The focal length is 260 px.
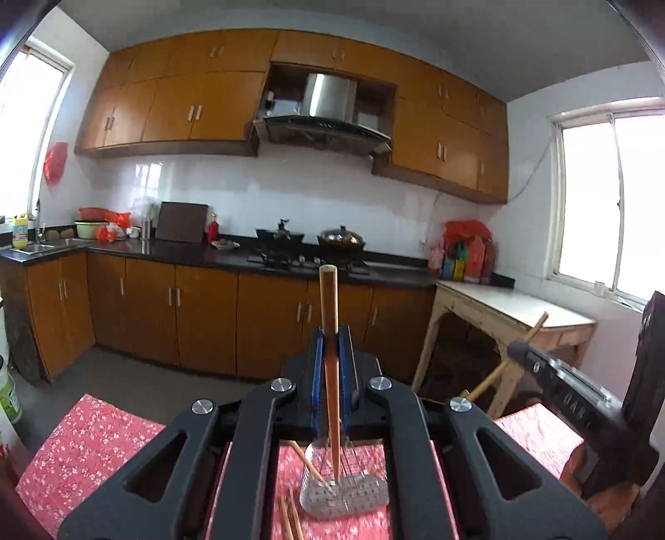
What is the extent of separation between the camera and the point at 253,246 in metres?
1.827

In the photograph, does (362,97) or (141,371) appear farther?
(362,97)

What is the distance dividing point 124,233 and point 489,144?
301.1 centimetres

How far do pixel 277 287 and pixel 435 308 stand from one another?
0.940 metres

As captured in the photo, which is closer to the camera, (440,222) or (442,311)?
(442,311)

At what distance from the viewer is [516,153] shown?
5.168ft

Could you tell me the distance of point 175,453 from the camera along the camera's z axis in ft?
0.158

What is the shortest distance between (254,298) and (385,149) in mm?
1257

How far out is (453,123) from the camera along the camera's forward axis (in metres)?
1.539

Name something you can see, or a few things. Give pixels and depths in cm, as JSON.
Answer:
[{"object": "upright chopstick", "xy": [331, 332], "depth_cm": 11.8}]

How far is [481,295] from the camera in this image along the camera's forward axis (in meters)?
1.196

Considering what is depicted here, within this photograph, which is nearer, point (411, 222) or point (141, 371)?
point (141, 371)

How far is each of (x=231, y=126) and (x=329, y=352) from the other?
1.641m

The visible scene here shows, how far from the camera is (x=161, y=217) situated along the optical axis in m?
1.611

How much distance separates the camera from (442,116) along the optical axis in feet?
4.969

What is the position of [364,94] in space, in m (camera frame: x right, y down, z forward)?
(0.256, -1.363, 1.644)

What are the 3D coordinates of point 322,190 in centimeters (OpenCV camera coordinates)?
(-7.1, -59.3, 186.1)

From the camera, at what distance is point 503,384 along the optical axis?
2.624 ft
